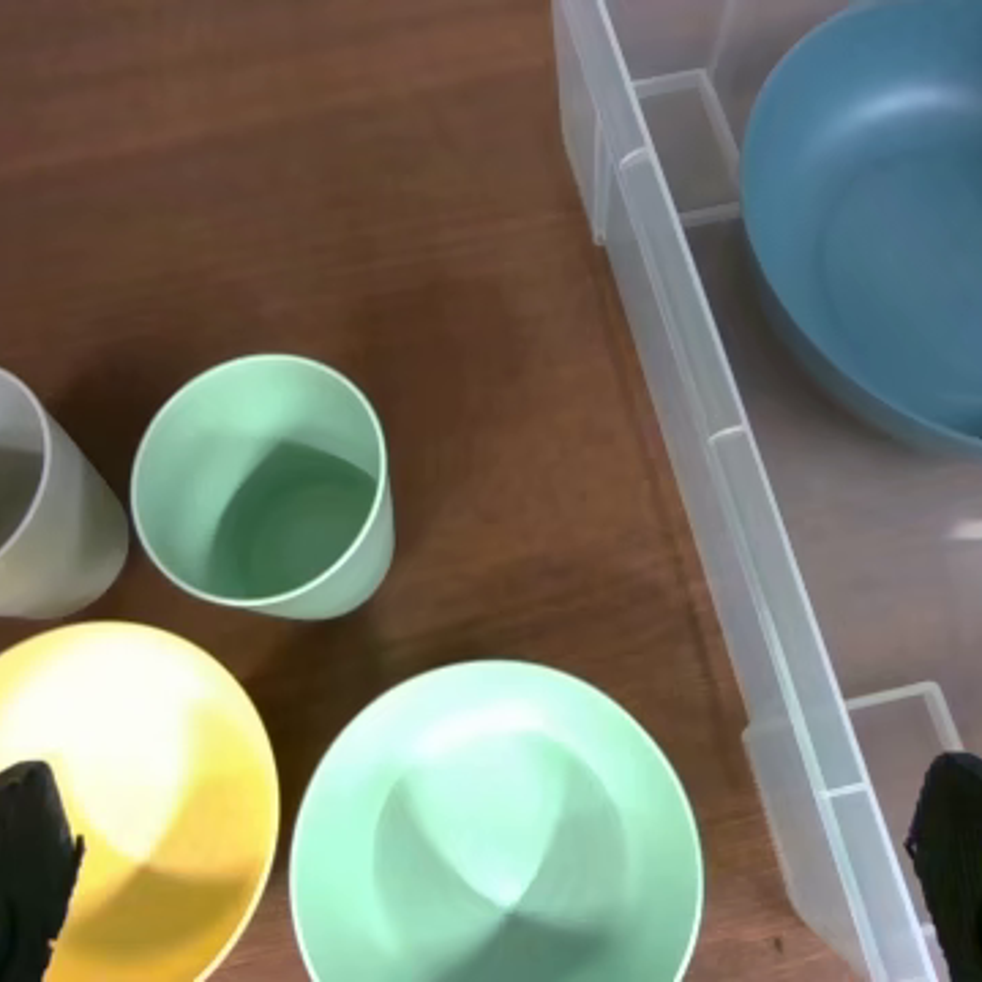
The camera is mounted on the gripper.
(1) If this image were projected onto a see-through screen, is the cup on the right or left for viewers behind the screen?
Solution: right
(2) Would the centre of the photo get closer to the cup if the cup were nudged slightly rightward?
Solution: yes
